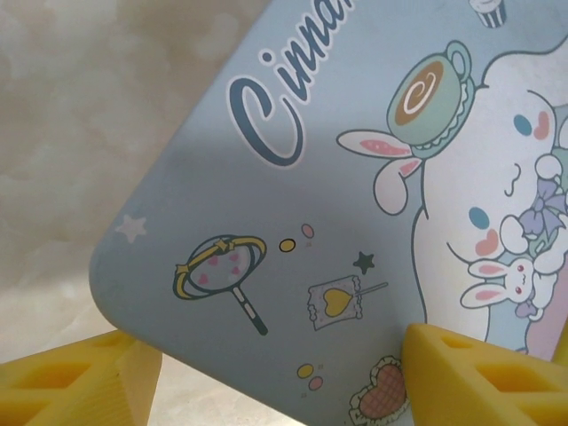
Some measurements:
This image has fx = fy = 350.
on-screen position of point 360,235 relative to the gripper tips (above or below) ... above
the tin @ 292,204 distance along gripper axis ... 0.2 inches
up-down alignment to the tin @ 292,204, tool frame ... up by 1.5 inches
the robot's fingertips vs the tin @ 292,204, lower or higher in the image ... lower
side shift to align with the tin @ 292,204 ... right by 0.1 inches
